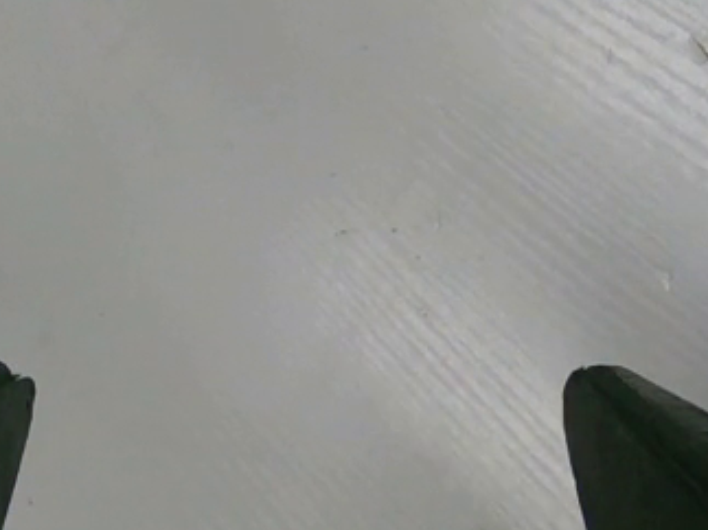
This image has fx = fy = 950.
What is the depth value of point 126,528?
[A] 60.8 cm
[B] 34.0 cm
[B]
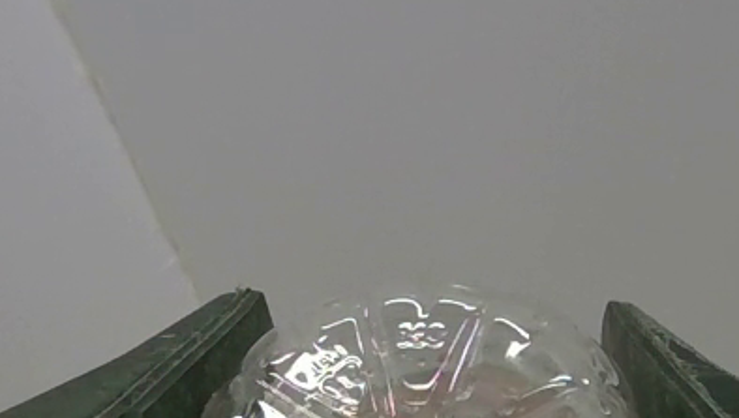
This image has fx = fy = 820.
What is the depth value of point 377,64?
[A] 24.0 cm
[B] 33.6 cm
[C] 12.2 cm
[D] 17.1 cm
[B]
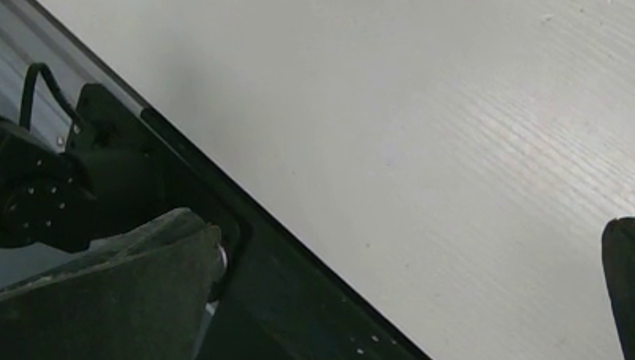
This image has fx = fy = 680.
What is the depth value of point 150,67?
[A] 32.7 cm
[B] 52.2 cm
[B]
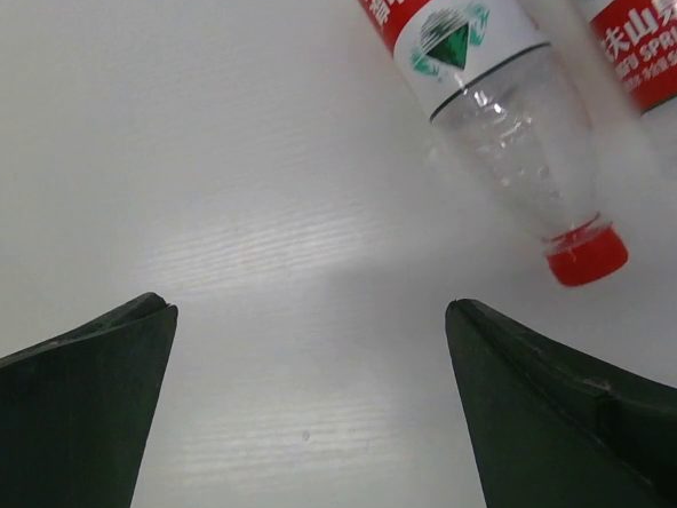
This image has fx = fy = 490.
What is the depth value of point 422,375?
[A] 59.5 cm
[B] 6.0 cm
[C] 27.7 cm
[D] 12.9 cm
[C]
